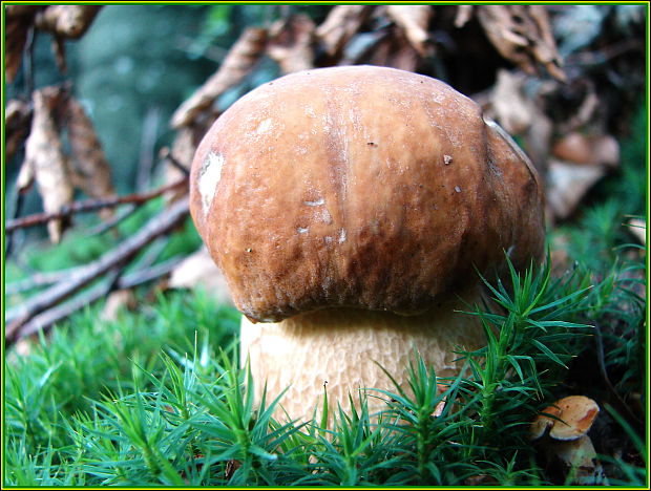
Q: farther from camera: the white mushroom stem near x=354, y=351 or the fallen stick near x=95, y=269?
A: the fallen stick
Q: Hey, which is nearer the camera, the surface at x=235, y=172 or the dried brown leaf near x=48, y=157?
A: the surface at x=235, y=172
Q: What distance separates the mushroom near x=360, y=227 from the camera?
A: 12.2 centimeters
